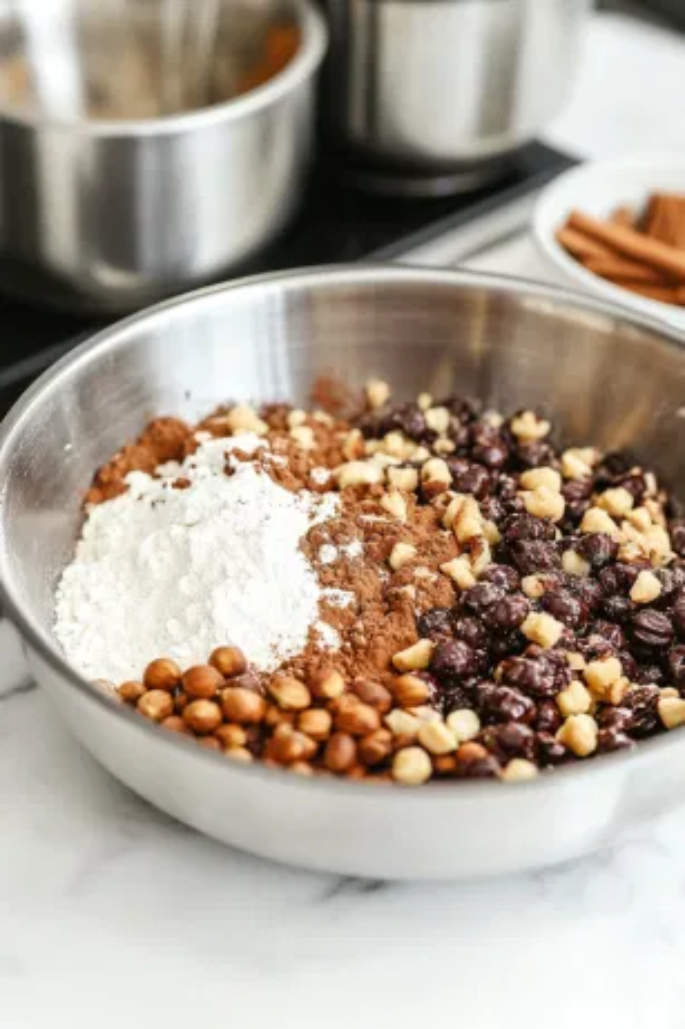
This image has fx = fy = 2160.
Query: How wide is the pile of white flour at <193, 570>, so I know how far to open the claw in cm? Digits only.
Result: 11.0
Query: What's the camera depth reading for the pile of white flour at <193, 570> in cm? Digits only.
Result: 77.6
